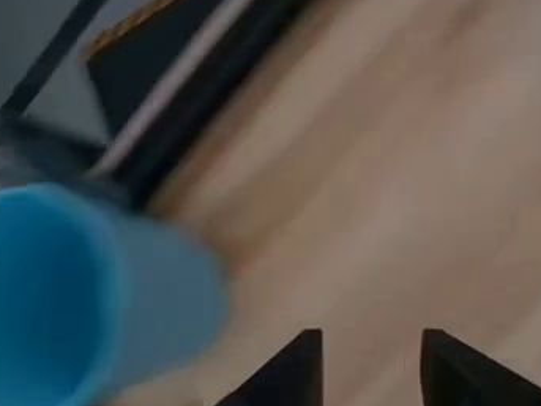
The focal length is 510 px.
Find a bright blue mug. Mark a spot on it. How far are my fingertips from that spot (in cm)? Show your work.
Where the fingertips would meet: pixel (380, 358), depth ~ 11.0 cm
Bright blue mug: pixel (46, 302), depth ~ 20.7 cm
Ahead = object depth - fingertip depth = 20.7 - 11.0 = 9.7 cm
Right of the fingertips ~ -12.7 cm
Down from the fingertips ~ -0.5 cm
Straight-line distance = sqrt(ahead**2 + right**2 + down**2) = sqrt(9.7**2 + (-12.7)**2 + (-0.5)**2) = 16.0 cm
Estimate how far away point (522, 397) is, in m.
0.07
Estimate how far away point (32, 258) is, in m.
0.20
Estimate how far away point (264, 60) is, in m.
0.25
